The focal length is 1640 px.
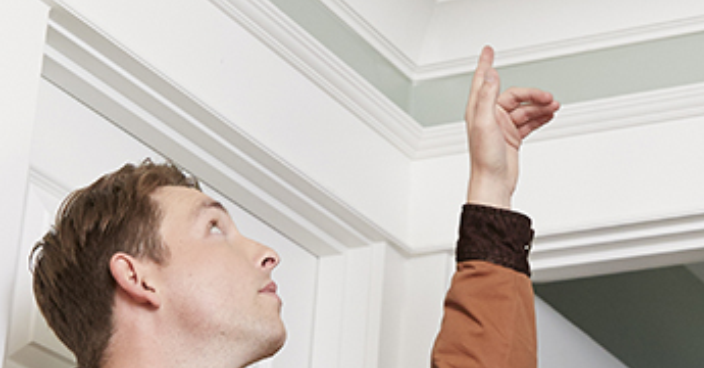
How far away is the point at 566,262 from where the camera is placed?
2.78m

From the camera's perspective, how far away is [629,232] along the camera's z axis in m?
2.70

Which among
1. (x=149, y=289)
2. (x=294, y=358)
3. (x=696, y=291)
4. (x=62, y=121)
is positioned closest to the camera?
(x=149, y=289)

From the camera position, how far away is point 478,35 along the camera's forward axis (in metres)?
2.91

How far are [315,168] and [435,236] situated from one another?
33cm

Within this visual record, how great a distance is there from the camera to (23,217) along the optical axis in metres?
2.08

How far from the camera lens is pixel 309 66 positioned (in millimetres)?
2645

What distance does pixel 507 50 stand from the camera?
2.88 metres

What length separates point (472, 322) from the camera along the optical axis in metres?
1.97

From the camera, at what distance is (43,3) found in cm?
210

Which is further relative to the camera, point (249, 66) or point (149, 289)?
point (249, 66)

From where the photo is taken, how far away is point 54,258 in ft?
6.41

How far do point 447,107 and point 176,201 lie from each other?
1.05 m

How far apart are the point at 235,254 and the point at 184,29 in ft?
1.77

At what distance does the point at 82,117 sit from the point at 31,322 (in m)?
0.34

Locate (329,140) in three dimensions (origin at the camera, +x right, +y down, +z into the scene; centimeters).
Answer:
(-4, -7, 269)

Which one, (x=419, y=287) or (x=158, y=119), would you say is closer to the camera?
(x=158, y=119)

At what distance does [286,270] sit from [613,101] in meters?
0.62

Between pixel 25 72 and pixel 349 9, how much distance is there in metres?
0.83

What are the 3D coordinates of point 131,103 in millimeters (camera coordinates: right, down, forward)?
(-309, -114, 2351)

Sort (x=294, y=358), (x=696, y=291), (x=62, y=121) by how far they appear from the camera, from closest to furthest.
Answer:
(x=62, y=121) < (x=294, y=358) < (x=696, y=291)

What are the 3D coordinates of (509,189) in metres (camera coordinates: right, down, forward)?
(0.19, 0.01, 2.02)

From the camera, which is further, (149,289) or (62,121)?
(62,121)
